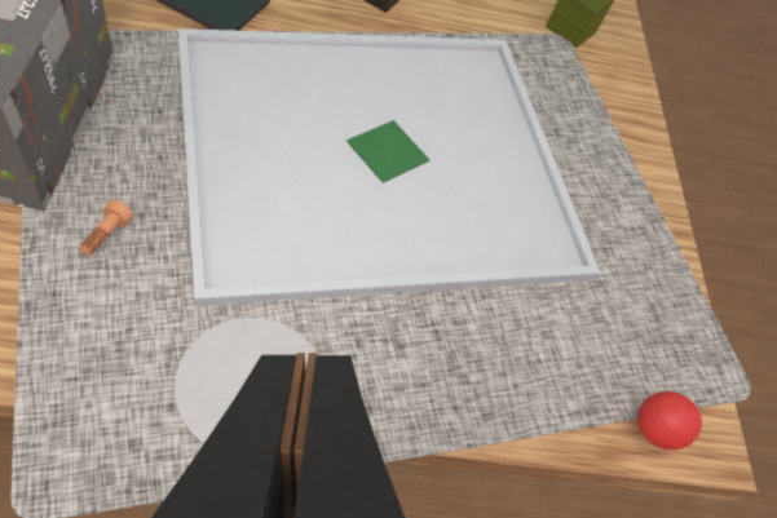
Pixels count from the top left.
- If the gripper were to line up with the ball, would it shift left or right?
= right
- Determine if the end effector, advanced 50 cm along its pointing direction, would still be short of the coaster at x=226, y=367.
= No
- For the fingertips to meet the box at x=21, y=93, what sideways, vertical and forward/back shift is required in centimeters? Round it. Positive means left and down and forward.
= +19, -3, +29
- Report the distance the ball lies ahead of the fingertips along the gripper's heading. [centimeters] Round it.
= 23
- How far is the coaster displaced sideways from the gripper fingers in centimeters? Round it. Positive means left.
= +8
